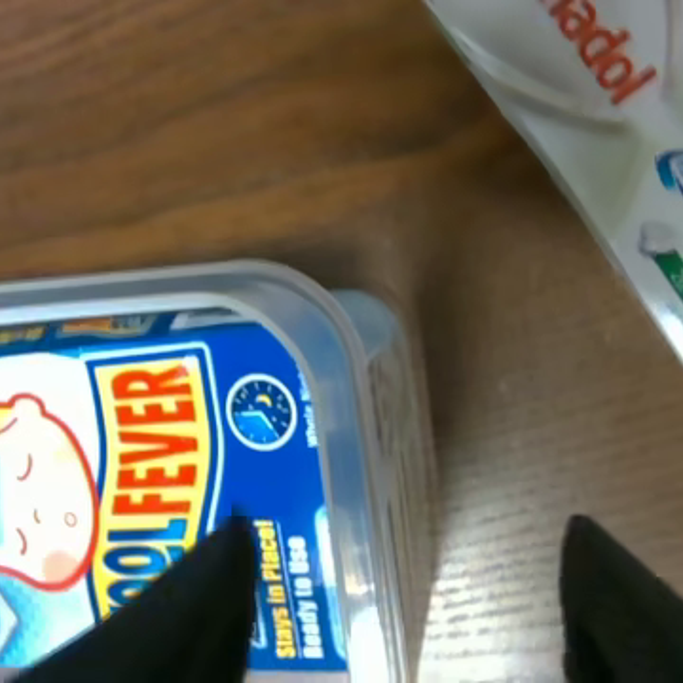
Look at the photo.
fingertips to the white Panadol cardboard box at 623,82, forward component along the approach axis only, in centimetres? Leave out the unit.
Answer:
8.5
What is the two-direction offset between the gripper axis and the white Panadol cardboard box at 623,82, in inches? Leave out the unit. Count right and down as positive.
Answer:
[2.0, -2.6]
